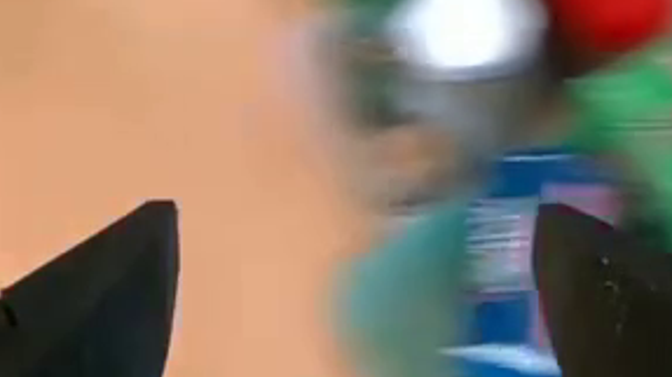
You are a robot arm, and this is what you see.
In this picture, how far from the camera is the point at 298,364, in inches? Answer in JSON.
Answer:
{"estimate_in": 14.8}
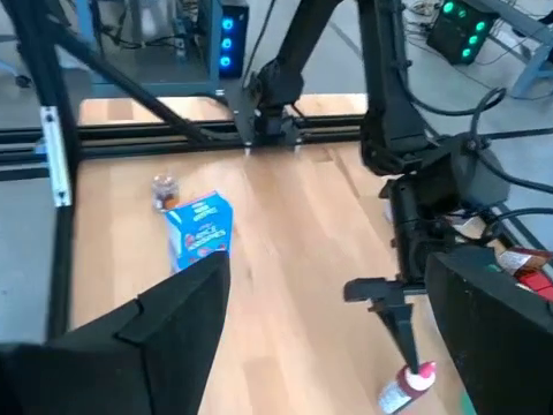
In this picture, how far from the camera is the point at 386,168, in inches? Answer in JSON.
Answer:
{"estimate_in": 16.4}
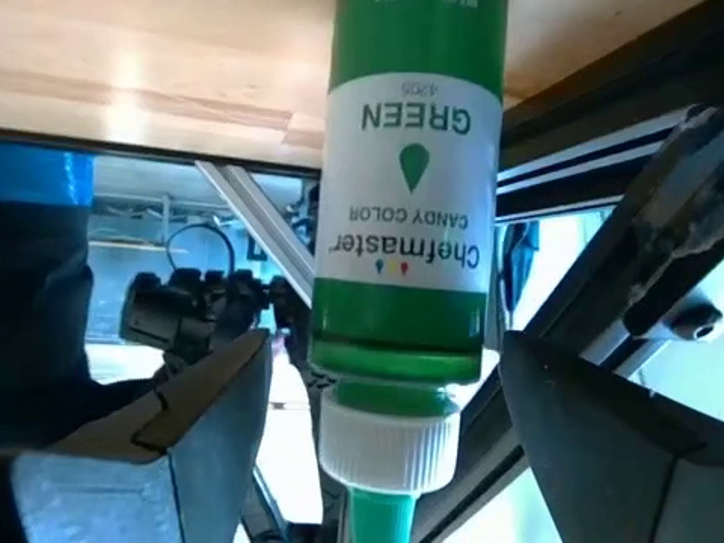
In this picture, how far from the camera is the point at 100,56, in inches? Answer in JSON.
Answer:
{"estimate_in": 5.6}
